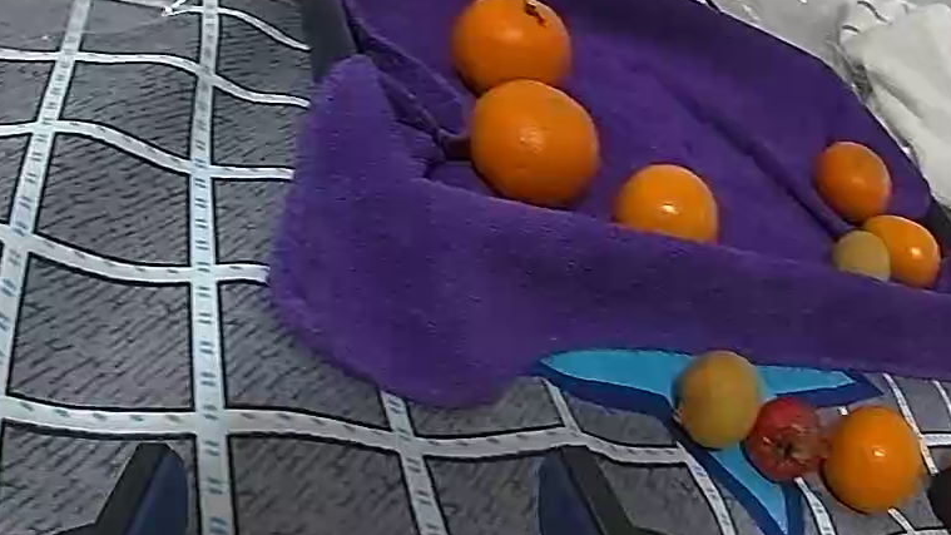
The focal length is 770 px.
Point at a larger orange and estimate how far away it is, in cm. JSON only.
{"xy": [533, 138], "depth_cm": 21.3}
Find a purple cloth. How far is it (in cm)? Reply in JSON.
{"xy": [435, 285], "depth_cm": 16.2}
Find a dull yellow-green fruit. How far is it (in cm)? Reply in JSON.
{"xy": [721, 392], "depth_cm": 18.3}
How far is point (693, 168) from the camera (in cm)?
29.2
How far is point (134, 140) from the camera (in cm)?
18.9
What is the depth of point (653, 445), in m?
0.183
